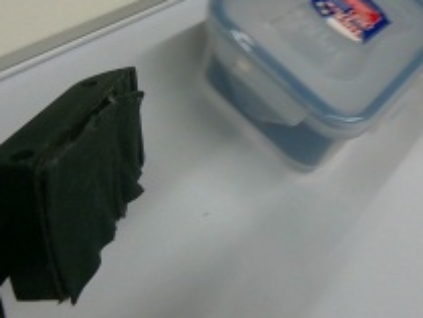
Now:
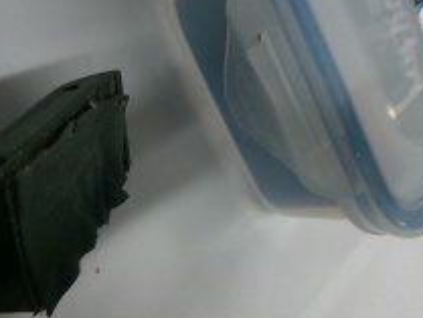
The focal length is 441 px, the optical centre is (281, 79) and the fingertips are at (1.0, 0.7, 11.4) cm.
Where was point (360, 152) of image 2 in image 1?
[304, 93]
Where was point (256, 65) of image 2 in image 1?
[238, 76]
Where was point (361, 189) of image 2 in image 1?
[312, 110]
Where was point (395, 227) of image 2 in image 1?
[345, 124]
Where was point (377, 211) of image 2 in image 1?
[329, 120]
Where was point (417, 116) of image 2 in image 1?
[342, 68]
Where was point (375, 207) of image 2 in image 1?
[326, 117]
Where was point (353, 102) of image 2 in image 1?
[292, 71]
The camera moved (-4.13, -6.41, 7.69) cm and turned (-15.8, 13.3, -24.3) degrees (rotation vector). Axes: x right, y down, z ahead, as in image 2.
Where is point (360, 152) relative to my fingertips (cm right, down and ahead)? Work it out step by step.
Match in image 1: (304, 93)
Lens distortion: small
With the camera's turn undone = (304, 93) rotated by (15.8, -13.3, 24.3) degrees = (221, -42)
Parallax in y = -42 - 152 = -194 px
Pixels from centre = -42 - 79 = -121 px
Depth = (focal length * move down - pixels from centre * move ahead) / parallax = (441 * (-6.41) - (-121) * 7.69) / (-194) = (-2826.81 - (-930.49)) / (-194) = -1896.32 / (-194) = 9.8 cm
Right of the camera = (x - centre x) * depth / focal length = (360 - 281) * 9.8 / 441 = 1.8 cm
Down from the camera = (y - centre y) * depth / focal length = (152 - 79) * 9.8 / 441 = 1.6 cm
From the fingertips = (right, down, depth) - fingertips = (1.8, 1.6, 9.8) - (1.0, 0.7, 11.4) = (0.8, 0.9, -1.6) cm
Between the fingers? yes
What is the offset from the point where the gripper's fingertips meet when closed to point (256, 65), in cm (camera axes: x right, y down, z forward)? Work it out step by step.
Match in image 1: (238, 76)
Lens distortion: small
With the camera's turn undone = (238, 76) rotated by (15.8, -13.3, 24.3) degrees = (161, -92)
Parallax in y = -92 - 65 = -157 px
Pixels from centre = -92 - 79 = -171 px
Depth = (focal length * move down - pixels from centre * move ahead) / parallax = (441 * (-6.41) - (-171) * 7.69) / (-157) = (-2826.81 - (-1314.99)) / (-157) = -1511.82 / (-157) = 9.6 cm
Right of the camera = (x - centre x) * depth / focal length = (256 - 281) * 9.6 / 441 = -0.5 cm
Down from the camera = (y - centre y) * depth / focal length = (65 - 79) * 9.6 / 441 = -0.3 cm
From the fingertips = (right, down, depth) - fingertips = (-0.5, -0.3, 9.6) - (1.0, 0.7, 11.4) = (-1.5, -1.0, -1.8) cm
Between the fingers? maybe
